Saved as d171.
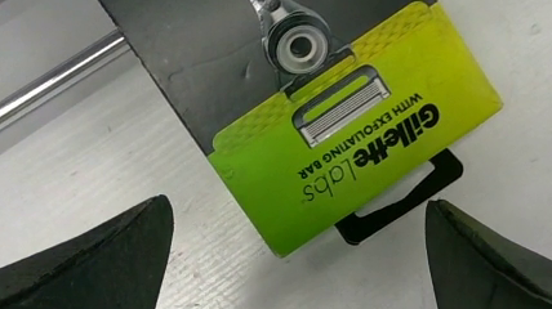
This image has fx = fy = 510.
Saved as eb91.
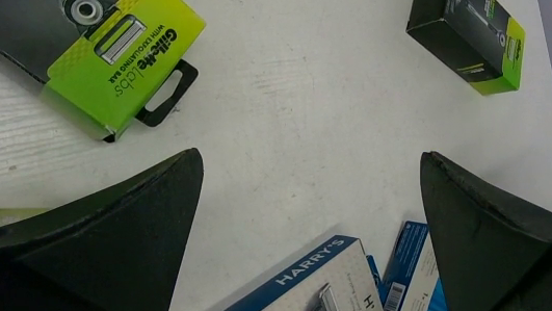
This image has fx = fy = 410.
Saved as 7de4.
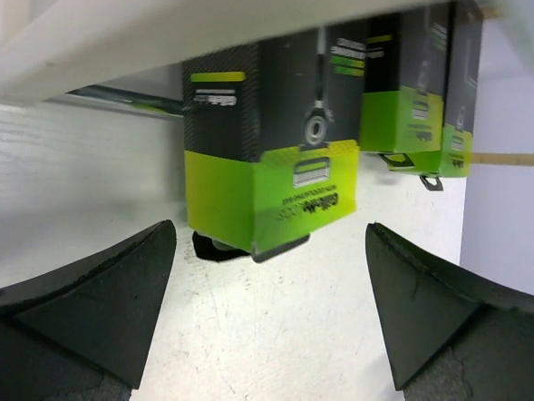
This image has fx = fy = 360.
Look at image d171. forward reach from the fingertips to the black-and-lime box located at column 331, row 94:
4.2 cm
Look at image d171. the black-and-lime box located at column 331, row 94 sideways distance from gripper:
0.9 cm right
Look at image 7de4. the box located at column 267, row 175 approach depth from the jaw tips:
3.0 cm
